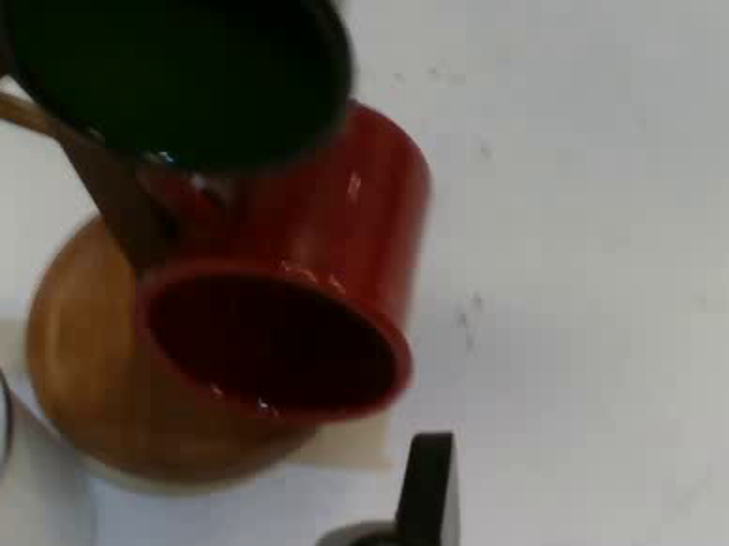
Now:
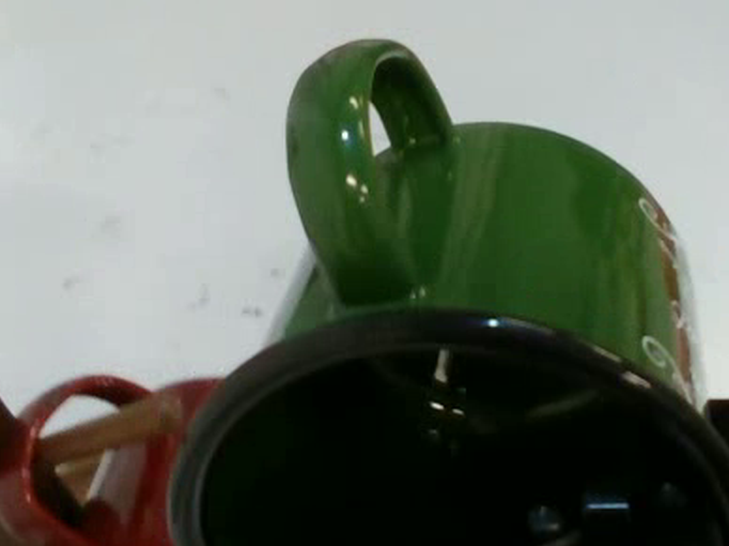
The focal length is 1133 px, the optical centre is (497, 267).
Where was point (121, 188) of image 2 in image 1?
out of view
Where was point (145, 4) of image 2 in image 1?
out of view
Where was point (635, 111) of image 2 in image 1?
out of view
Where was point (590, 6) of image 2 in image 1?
out of view
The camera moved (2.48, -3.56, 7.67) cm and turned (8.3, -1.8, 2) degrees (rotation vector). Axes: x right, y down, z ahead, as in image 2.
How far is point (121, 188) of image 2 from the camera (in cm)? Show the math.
Match in image 1: out of view, so can't triangulate
Estimated depth: about 59.0 cm
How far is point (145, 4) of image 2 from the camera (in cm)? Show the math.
Match in image 1: out of view, so can't triangulate
Estimated depth: about 69.9 cm
